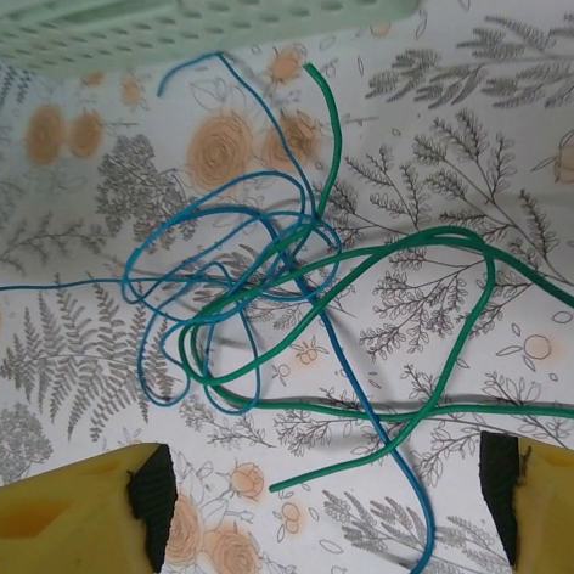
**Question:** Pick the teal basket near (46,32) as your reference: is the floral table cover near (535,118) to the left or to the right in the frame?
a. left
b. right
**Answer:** b

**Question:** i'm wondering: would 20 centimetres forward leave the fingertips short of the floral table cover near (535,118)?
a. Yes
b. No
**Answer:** b

